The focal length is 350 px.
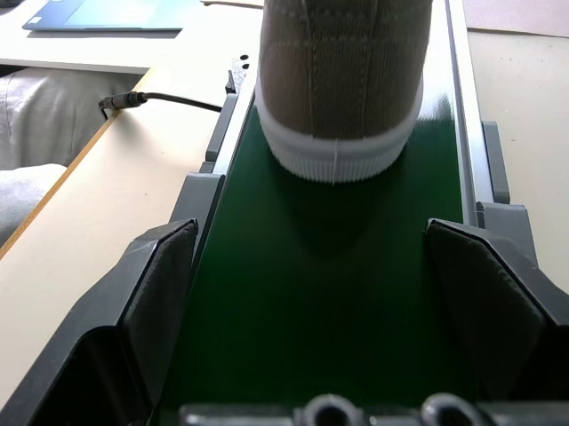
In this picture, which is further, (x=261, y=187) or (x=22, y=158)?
(x=22, y=158)

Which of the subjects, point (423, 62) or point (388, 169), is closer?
point (423, 62)

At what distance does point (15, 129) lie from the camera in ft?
1.54

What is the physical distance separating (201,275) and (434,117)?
9.7cm

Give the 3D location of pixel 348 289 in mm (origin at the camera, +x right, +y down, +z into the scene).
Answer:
(18, 21, 97)

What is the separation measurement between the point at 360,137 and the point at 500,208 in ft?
0.15

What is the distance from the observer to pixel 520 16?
0.27 meters

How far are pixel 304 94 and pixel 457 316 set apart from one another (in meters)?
0.07

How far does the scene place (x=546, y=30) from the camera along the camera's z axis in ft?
0.83

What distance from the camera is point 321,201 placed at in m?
0.11

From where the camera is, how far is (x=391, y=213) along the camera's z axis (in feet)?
0.35

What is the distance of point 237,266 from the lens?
0.10m

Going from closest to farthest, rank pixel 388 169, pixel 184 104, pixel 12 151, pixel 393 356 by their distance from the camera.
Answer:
pixel 393 356
pixel 388 169
pixel 184 104
pixel 12 151

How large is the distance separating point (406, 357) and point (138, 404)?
6.2cm

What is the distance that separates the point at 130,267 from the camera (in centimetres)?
6.9

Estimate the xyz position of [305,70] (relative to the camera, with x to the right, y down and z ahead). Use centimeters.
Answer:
(0.5, -3.6, 8.8)

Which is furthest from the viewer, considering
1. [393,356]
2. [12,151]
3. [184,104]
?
[12,151]

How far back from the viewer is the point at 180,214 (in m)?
0.11

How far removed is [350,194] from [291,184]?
0.02m

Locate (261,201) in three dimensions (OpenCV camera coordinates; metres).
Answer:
(-0.007, -0.004, 0.115)

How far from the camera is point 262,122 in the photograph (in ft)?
0.38

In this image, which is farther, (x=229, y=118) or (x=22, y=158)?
(x=22, y=158)

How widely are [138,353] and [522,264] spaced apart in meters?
0.07
